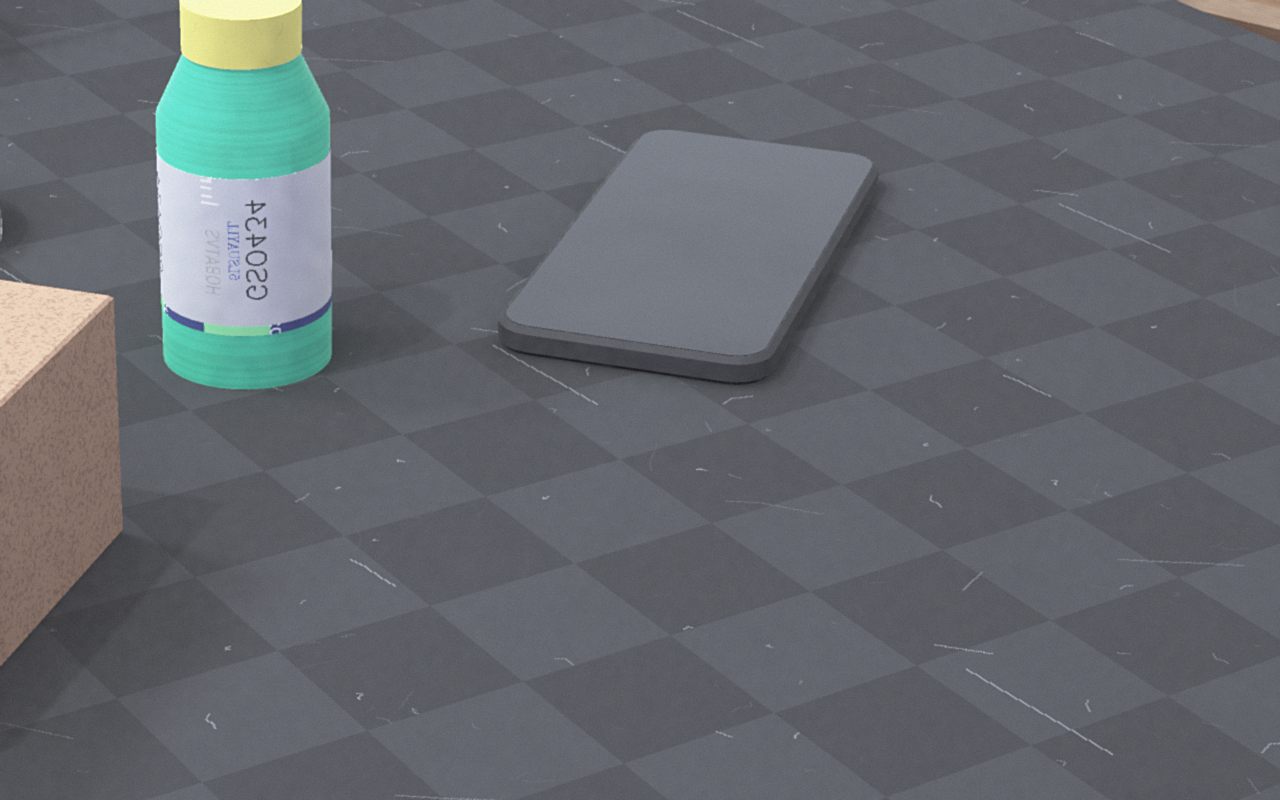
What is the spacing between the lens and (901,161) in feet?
3.312

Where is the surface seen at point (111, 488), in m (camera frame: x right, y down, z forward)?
(-0.122, 0.020, 0.769)

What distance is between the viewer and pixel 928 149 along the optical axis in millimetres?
1019

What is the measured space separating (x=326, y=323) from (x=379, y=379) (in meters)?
0.020

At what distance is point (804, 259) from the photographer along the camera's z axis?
91.8cm

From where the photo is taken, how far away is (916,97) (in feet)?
3.477

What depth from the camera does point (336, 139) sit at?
3.315 feet

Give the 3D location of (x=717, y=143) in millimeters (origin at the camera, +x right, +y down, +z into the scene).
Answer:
(23, -77, 995)

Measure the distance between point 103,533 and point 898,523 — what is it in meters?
0.188

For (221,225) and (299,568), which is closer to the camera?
(299,568)

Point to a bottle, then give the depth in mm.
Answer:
[244, 200], 829 mm

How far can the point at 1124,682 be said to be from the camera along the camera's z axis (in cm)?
73.3

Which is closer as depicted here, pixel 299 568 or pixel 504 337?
pixel 299 568

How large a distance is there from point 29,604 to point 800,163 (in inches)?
13.01

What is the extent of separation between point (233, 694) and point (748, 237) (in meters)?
0.269

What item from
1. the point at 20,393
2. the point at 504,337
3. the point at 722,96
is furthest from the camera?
the point at 722,96

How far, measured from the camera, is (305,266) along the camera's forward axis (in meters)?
0.845

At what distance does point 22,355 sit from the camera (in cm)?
72.3
